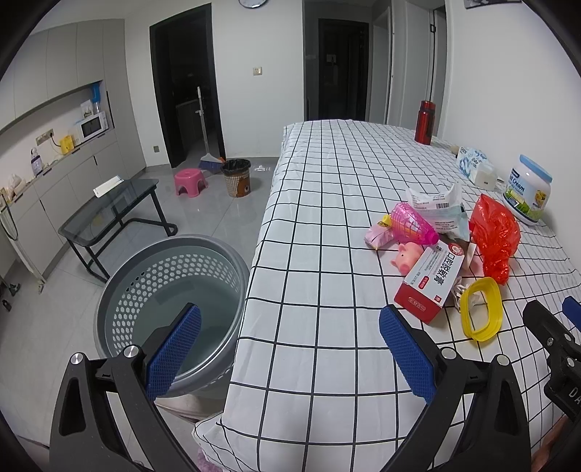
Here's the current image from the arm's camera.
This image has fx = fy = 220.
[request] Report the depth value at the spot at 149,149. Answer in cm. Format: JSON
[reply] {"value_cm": 235.4}
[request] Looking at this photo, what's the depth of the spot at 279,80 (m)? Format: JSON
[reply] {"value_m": 1.763}
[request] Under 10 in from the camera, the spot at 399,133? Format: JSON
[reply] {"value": false}
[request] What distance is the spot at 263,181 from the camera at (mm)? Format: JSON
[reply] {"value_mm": 2060}
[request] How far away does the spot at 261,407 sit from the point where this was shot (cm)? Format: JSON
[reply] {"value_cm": 15.1}
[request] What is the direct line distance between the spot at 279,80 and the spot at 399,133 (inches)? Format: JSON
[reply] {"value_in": 61.7}
